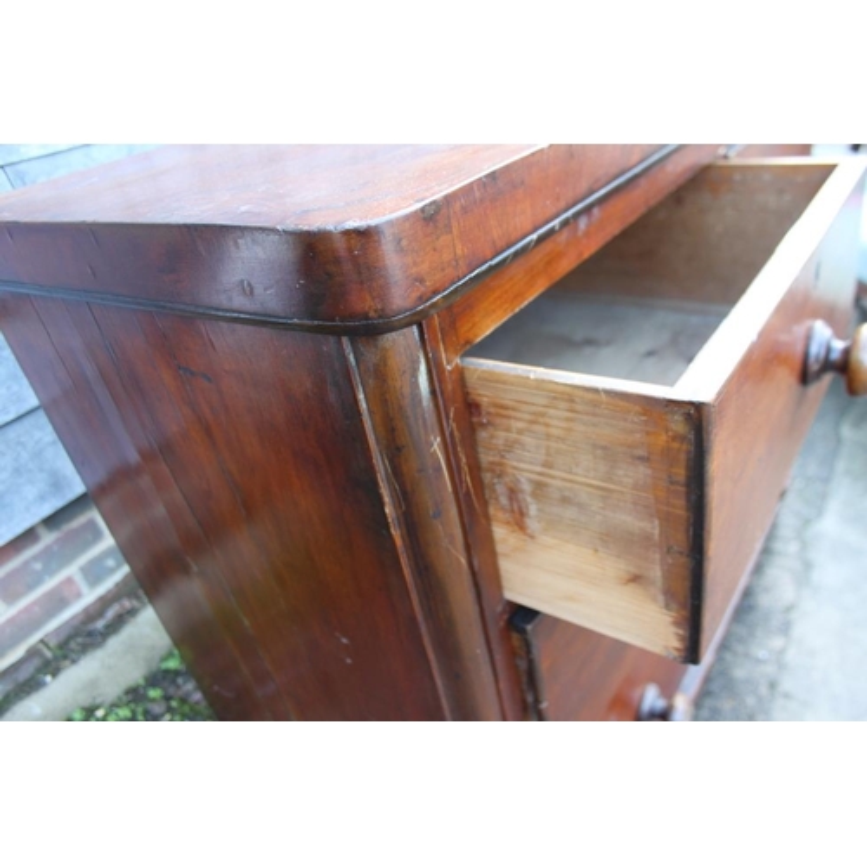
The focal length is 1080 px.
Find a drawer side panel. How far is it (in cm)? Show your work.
Pixel: (590, 501)
Edges: (514, 366), (680, 658)
Size in the image = √((680 - 514)² + (658 - 366)²) = 336 px
True size ≈ 22.0 cm
Depth = focal length · true size / size in the image = 1080 · 22.0 / 336 = 70.7 cm
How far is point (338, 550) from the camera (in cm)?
78.4
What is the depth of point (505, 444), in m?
0.718
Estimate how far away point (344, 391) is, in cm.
67.2
